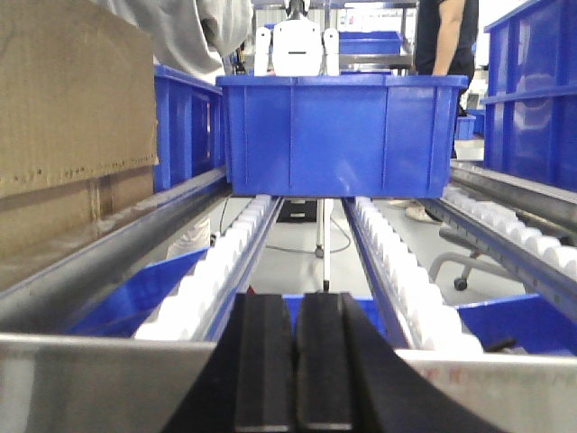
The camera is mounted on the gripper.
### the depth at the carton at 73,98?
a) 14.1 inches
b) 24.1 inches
a)

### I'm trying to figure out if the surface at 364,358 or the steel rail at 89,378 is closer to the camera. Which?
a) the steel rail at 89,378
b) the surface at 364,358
b)

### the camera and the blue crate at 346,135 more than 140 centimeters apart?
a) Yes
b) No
b)

